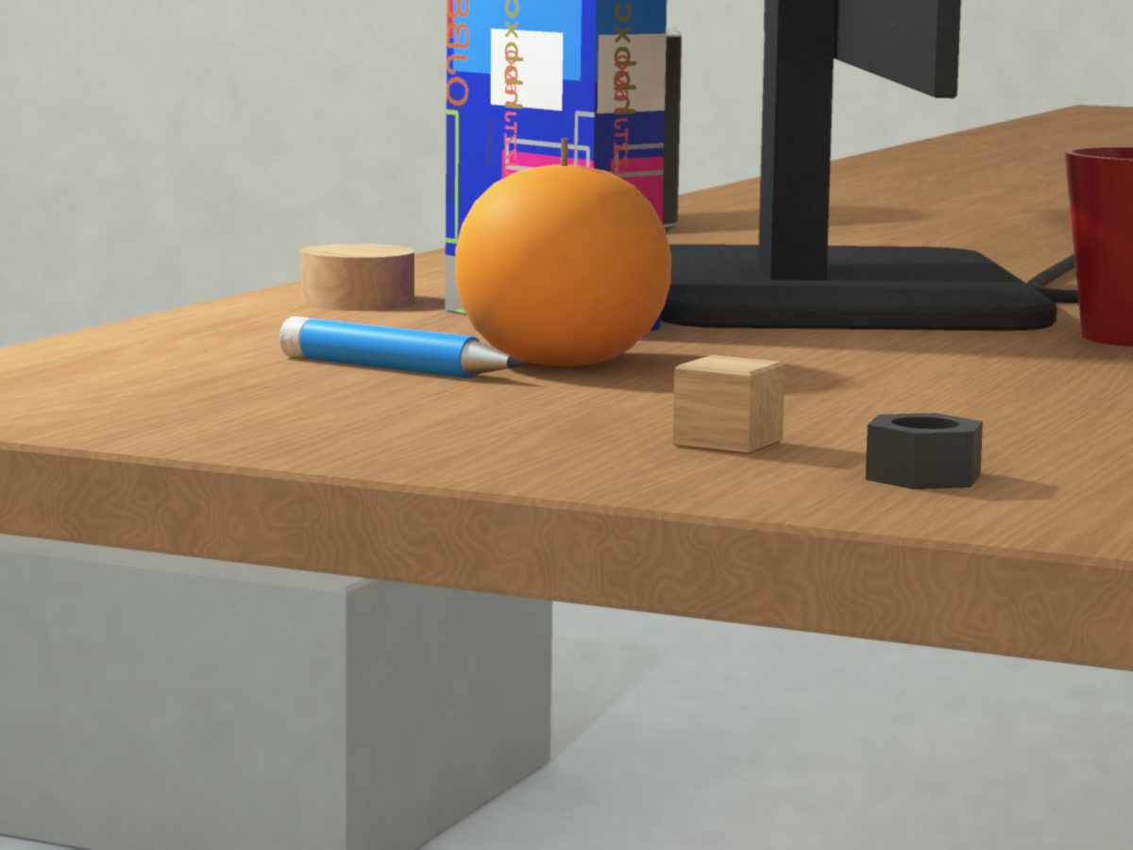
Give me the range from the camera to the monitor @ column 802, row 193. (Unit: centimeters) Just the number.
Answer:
121.2
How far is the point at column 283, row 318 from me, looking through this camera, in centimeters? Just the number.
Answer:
114.8
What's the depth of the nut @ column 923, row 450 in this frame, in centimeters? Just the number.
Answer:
81.7
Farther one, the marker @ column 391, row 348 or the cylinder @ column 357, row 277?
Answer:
cylinder
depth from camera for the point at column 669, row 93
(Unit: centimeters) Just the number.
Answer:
147.0
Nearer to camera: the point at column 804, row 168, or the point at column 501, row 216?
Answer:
point at column 501, row 216
